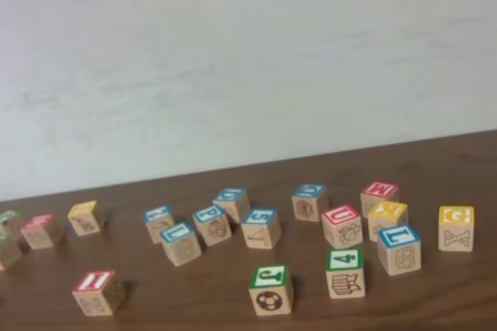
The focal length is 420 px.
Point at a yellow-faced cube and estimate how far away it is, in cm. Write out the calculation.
Position in the image: (456, 217)
Edge pixels: (456, 206), (456, 250)
Size in the image = 250 − 206 = 44 px
Physical size ≈ 4.1 cm
Depth = focal length × physical size ÷ size in the image = 420 × 4.1 ÷ 44 = 39.1 cm
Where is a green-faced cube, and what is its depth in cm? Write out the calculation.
Position in the image: (344, 260)
Edge pixels: (343, 250), (347, 297)
Size in the image = √((347 − 343)² + (297 − 250)²) = 47 px
Physical size ≈ 4.0 cm
Depth = focal length × physical size ÷ size in the image = 420 × 4.0 ÷ 47 = 35.7 cm
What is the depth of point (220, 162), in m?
0.634
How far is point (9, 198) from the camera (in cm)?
66.6
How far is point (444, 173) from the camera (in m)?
0.514
